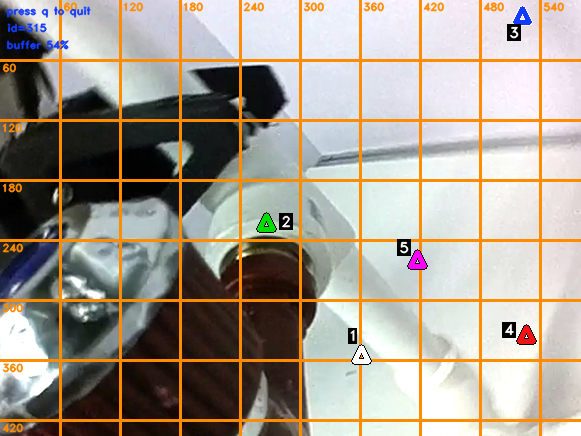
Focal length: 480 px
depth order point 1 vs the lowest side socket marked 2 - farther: Point 1
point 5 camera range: 54.7 cm
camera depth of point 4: 37.4 cm
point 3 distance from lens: 46.2 cm
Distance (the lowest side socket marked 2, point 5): 44.2 cm
